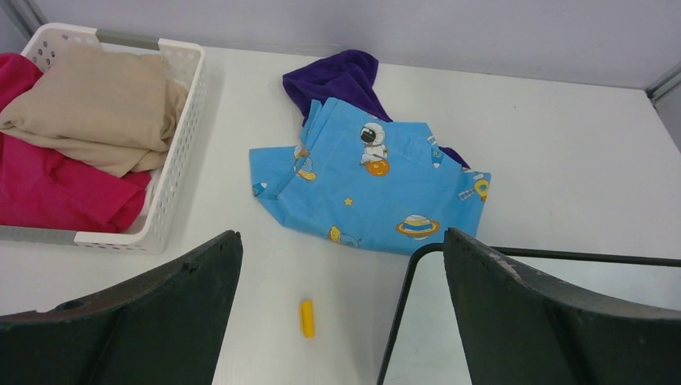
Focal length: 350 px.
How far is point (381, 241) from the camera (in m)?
0.46
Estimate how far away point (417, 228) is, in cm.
46.5
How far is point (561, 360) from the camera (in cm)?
6.8
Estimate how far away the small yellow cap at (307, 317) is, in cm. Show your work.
True size ≈ 4.4 cm
Edge pixels: (306, 298), (308, 337)
Apparent size = √((308 - 306)² + (337 - 298)²) = 39 px
Distance = focal length × true size / apparent size = 350 × 4.4 / 39 = 39.5 cm
